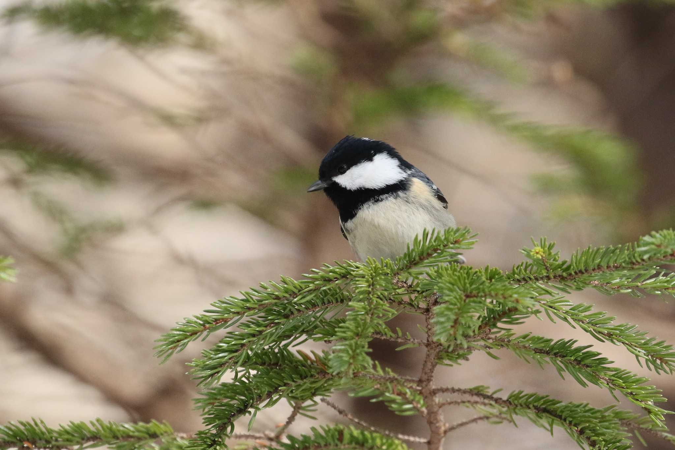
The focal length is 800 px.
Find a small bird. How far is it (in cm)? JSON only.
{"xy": [380, 197], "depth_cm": 37.3}
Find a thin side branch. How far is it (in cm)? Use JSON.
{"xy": [372, 428], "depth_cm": 30.2}
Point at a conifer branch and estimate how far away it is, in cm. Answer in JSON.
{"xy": [583, 367], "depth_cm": 26.9}
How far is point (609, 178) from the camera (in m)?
0.48
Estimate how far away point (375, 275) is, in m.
0.27
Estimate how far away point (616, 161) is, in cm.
46.9
